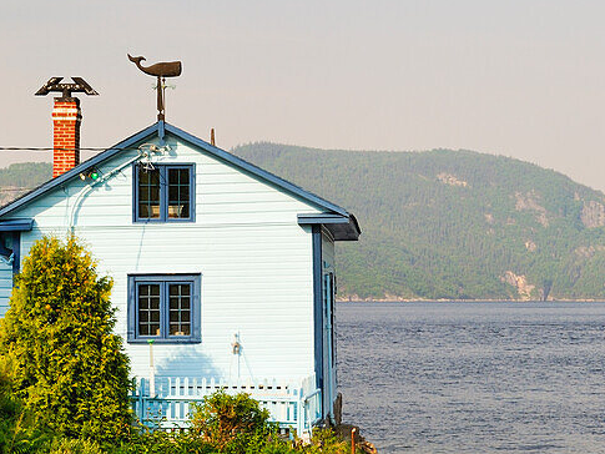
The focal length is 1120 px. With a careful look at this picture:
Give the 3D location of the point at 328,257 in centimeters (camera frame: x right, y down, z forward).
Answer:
(69, 81, 2996)

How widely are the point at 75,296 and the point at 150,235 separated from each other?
4800mm

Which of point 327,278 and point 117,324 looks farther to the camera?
point 327,278

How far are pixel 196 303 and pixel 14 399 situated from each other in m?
5.76

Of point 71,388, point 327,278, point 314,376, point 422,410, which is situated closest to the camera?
point 71,388

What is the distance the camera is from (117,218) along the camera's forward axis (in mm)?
25948

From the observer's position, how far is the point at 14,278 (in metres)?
24.8

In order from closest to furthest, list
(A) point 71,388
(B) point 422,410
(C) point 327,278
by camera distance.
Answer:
(A) point 71,388 → (C) point 327,278 → (B) point 422,410

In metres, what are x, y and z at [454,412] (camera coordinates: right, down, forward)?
(8.35, 10.17, 62.49)

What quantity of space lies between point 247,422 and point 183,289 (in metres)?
4.07

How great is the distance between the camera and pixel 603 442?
171 feet

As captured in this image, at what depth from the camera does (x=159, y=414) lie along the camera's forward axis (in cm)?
2360

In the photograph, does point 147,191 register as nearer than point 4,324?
No

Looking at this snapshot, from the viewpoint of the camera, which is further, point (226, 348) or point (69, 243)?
point (226, 348)

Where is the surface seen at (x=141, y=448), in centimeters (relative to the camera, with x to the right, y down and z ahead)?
(-296, 406, 2073)

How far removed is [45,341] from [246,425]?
15.0ft

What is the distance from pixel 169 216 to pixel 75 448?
347 inches

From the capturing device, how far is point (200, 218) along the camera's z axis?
84.8ft

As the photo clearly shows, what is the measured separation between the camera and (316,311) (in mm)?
25387

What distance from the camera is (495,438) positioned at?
53.1 m

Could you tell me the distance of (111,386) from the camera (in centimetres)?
2111

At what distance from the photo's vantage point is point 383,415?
6028cm

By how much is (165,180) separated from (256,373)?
4.91m
